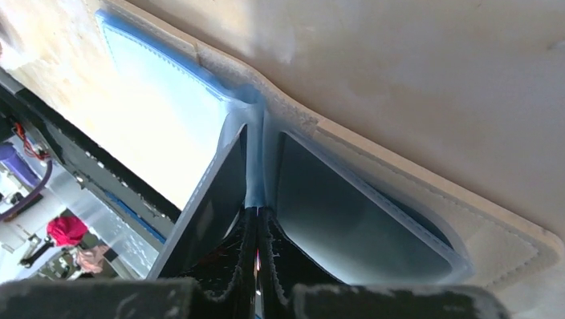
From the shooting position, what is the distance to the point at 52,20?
0.165m

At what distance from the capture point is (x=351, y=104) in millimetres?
84

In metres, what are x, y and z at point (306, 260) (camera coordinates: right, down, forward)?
(0.006, 0.026, 0.089)

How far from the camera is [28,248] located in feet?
8.311

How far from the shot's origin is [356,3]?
67mm

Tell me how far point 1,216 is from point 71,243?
208.7cm

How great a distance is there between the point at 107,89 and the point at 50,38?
0.044 meters

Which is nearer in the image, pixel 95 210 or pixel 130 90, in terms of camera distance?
pixel 130 90

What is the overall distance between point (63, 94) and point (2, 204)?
4.383ft

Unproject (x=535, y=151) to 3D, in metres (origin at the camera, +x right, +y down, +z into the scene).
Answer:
(0.046, -0.002, 0.064)

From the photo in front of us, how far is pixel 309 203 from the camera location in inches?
4.29

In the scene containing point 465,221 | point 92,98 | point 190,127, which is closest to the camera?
point 465,221

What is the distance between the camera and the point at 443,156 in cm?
7.8

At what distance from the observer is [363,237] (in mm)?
104

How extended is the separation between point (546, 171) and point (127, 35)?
0.124 meters

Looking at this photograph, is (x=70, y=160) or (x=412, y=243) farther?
(x=70, y=160)

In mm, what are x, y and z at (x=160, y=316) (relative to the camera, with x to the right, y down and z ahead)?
(-11, 14, 31)

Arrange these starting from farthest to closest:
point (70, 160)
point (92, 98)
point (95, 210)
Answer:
point (95, 210), point (70, 160), point (92, 98)

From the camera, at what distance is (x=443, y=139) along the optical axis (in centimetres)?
7.5

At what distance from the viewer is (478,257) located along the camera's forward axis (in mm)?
87

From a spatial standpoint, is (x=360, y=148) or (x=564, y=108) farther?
(x=360, y=148)

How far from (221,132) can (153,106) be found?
5.0 centimetres

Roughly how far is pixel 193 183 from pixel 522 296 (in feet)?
0.490
